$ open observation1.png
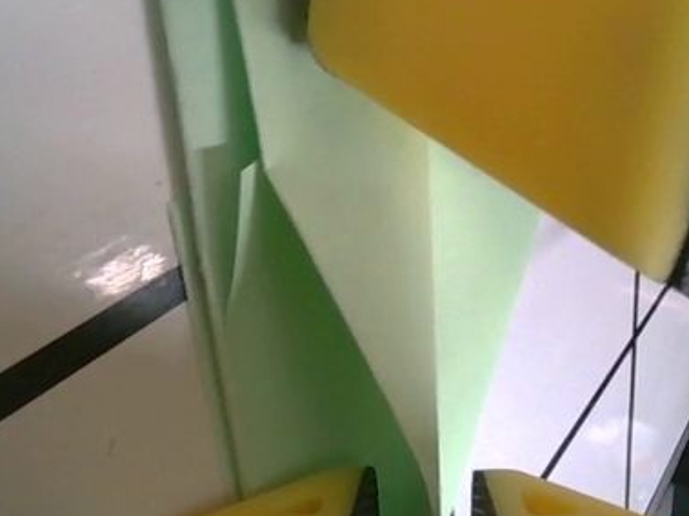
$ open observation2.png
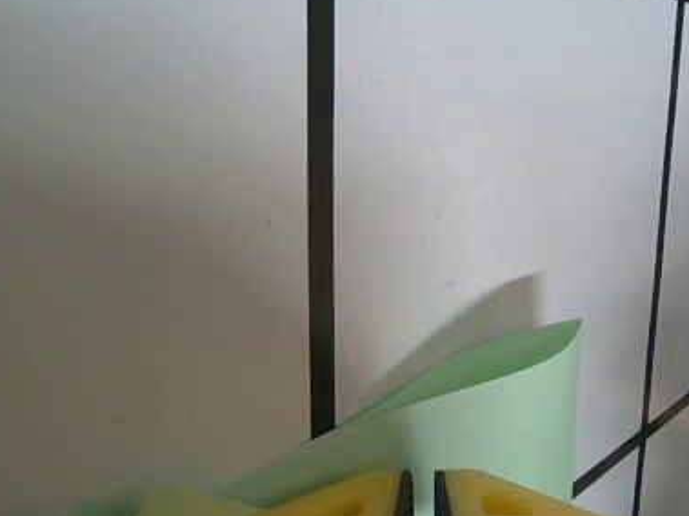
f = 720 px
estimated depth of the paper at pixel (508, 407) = 10.7 cm
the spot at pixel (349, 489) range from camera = 8.3 cm
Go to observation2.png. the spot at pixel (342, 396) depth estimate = 9.1 cm
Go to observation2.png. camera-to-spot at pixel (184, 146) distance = 7.0 cm
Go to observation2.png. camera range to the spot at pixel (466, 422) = 10.2 cm
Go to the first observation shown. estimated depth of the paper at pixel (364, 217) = 8.9 cm
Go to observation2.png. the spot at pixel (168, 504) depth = 7.5 cm
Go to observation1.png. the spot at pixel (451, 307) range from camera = 11.3 cm
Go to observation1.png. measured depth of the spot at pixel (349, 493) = 8.2 cm
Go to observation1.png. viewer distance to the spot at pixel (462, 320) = 11.7 cm
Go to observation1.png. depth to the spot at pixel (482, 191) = 11.4 cm
